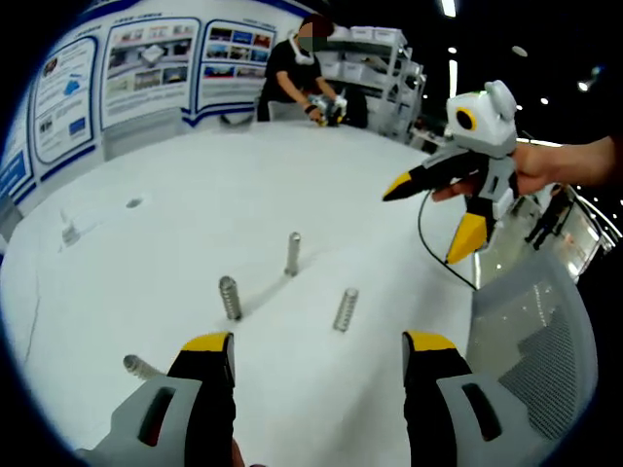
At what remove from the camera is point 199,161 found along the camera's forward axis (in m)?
0.49

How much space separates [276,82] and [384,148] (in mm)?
822

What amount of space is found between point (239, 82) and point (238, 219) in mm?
2357

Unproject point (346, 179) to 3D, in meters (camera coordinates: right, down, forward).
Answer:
(0.080, -0.151, 0.513)

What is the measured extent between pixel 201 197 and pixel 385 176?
518mm

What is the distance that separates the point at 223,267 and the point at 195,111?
7.164 ft

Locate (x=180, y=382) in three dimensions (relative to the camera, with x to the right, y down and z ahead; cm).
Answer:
(-4.8, 5.2, 4.8)

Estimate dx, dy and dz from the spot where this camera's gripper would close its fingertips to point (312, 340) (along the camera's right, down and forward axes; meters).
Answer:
(-0.005, 0.040, 0.068)

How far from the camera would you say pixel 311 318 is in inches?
7.98

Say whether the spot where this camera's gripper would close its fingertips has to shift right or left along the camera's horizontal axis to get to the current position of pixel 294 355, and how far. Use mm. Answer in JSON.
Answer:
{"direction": "left", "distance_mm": 22}

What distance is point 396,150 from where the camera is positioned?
1.05m

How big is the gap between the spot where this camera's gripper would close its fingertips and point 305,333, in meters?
0.08

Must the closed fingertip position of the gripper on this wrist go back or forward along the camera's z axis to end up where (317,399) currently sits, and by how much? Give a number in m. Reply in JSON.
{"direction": "forward", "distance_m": 0.021}

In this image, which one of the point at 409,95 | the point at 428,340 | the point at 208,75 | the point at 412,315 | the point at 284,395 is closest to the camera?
the point at 428,340

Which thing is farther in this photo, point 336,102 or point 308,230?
point 336,102

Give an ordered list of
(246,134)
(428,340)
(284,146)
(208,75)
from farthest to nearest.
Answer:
(208,75)
(246,134)
(284,146)
(428,340)

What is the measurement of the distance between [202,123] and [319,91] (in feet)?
4.37

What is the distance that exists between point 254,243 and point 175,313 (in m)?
0.14

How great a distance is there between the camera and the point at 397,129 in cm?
275.5

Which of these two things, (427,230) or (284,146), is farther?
(284,146)

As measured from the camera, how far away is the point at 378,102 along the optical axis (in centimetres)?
192.5

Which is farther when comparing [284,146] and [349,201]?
[284,146]

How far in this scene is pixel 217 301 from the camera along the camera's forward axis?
7.74 inches

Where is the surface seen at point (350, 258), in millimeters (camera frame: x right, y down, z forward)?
(50, 28, 283)

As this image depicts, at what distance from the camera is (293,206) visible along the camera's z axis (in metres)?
0.37

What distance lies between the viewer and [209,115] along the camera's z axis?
1725 millimetres

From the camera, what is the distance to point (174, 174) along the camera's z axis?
1.354 feet
